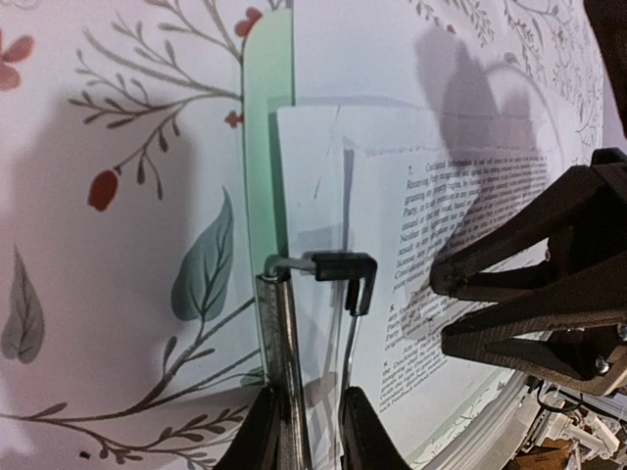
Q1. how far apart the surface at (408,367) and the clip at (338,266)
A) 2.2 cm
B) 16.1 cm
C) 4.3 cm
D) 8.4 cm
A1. D

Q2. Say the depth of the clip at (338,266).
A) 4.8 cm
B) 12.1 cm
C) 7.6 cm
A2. C

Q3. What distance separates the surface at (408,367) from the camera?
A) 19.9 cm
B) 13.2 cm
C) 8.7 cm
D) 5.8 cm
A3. B

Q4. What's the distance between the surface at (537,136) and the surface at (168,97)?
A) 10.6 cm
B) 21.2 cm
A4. B

